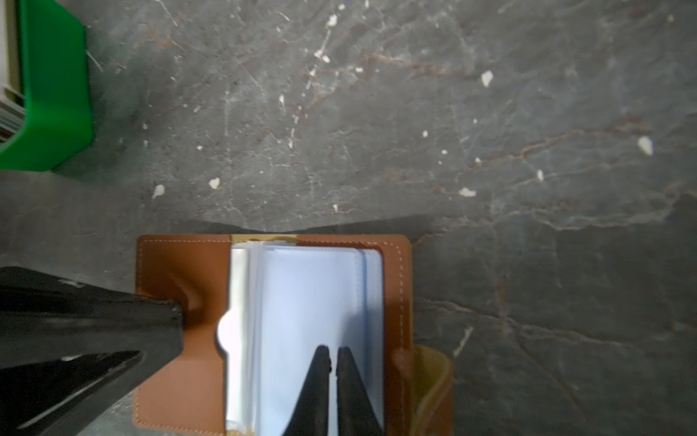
camera-to-spot at column 521, row 327 distance ... 0.10 metres
Euclidean the spot at column 521, row 327–the spot at column 353, row 181 ... 0.09 metres
camera depth of the spot at column 178, row 97 ... 0.17 metres
depth of the spot at column 92, row 267 ... 0.20 metres
true distance the spot at column 92, row 267 to the spot at column 592, row 311 ... 0.31 metres
the spot at column 236, row 73 compared to the spot at column 353, row 181, nearer ... the spot at column 353, row 181
the spot at column 592, row 311 z distance from camera ... 0.09 metres
